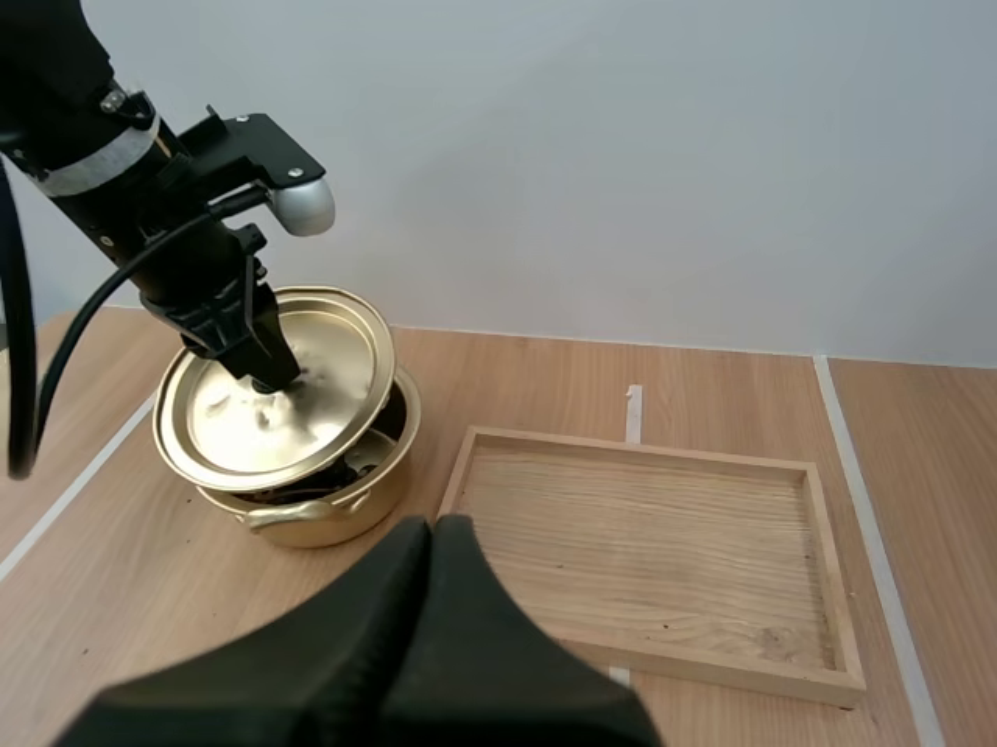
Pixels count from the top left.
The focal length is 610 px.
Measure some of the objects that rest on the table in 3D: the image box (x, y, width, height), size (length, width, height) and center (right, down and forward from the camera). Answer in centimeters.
gold cooking pot: [198, 366, 223, 182], [14.3, 5.0, 8.7], [-10.6, 9.0, 41.2] cm
wooden tray: [441, 428, 424, 280], [25.9, 16.0, 2.2], [8.7, 11.7, 40.8] cm

